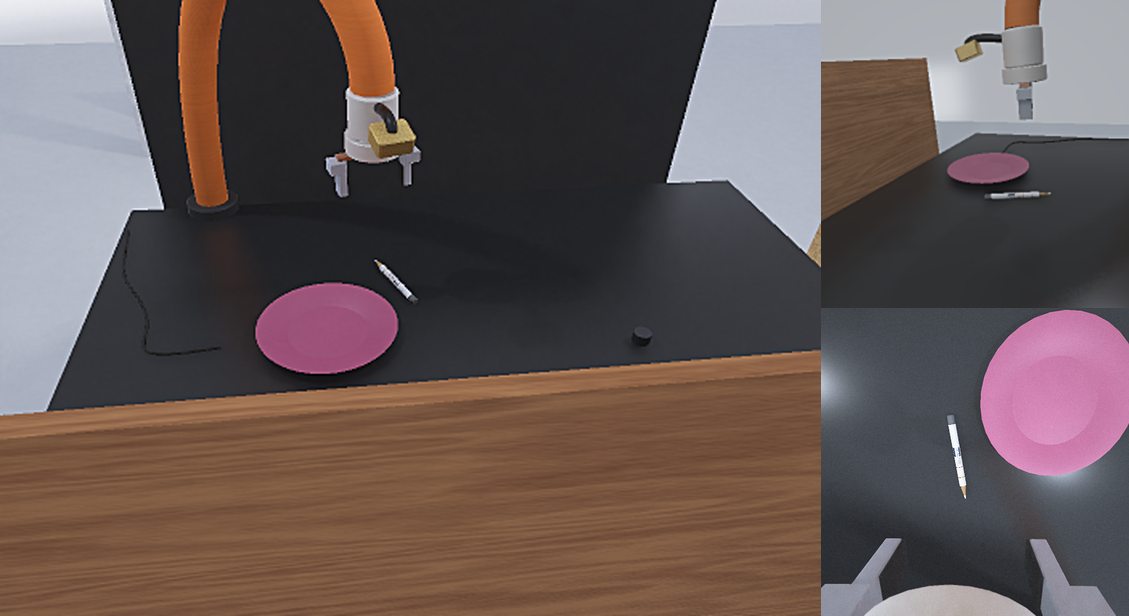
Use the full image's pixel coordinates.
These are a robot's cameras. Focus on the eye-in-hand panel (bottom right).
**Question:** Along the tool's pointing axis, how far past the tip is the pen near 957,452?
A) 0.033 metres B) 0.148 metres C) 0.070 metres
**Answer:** B

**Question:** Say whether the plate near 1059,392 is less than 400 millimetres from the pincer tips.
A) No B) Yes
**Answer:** B

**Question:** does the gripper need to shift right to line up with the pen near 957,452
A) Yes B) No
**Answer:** B

